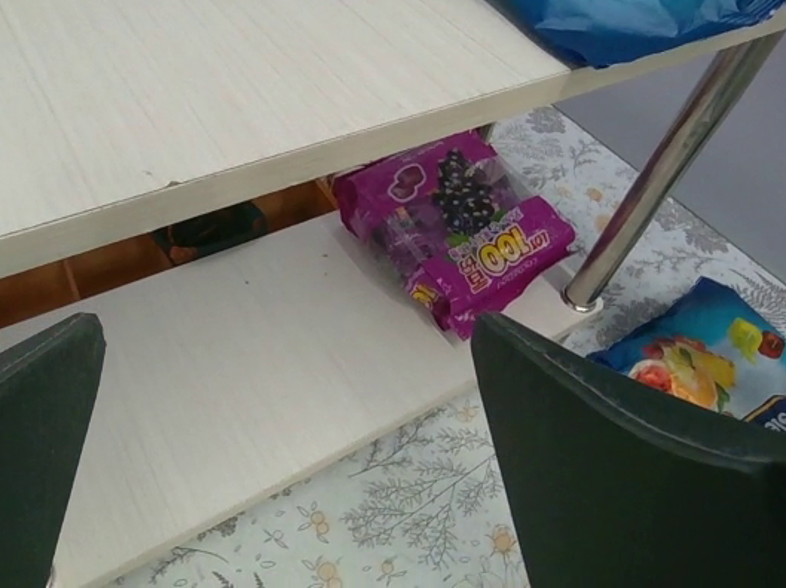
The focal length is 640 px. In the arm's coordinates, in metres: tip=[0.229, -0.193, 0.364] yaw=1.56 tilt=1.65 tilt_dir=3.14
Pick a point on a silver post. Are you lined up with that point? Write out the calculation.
Silver post: pixel (719, 89)
Where the gripper would land if lowered vertically: (288, 337)
Gap right in the picture: about 0.263 m
Gap up in the picture: about 0.242 m
Picture right, in the arm's axes = (cos(yaw), sin(yaw)) = (cos(1.56), sin(1.56)) = (0.011, 1.000)
Picture up, in the arm's axes = (-sin(yaw), cos(yaw)) = (-1.000, 0.011)
Move = gap right * picture right + gap up * picture up = 0.263 * (0.011, 1.000) + 0.242 * (-1.000, 0.011) = (-0.239, 0.266) m
New position = tip + move = (0.229, -0.193) + (-0.239, 0.266) = (-0.010, 0.073) m
Distance to move = sqrt((-0.239)^2 + 0.266^2) = 0.358 m
Lined up (within 0.02 m)? 0.358 >= 0.02, so no
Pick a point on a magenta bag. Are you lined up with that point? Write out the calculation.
Magenta bag: pixel (470, 238)
Where the gripper would land if lowered vertically: (288, 337)
Gap right in the picture: about 0.160 m
Gap up in the picture: about 0.263 m
Picture right, in the arm's axes = (cos(yaw), sin(yaw)) = (cos(1.56), sin(1.56)) = (0.011, 1.000)
Picture up, in the arm's axes = (-sin(yaw), cos(yaw)) = (-1.000, 0.011)
Move = gap right * picture right + gap up * picture up = 0.160 * (0.011, 1.000) + 0.263 * (-1.000, 0.011) = (-0.261, 0.163) m
New position = tip + move = (0.229, -0.193) + (-0.261, 0.163) = (-0.032, -0.030) m
Distance to move = sqrt((-0.261)^2 + 0.163^2) = 0.308 m
Lined up (within 0.02 m)? 0.308 >= 0.02, so no
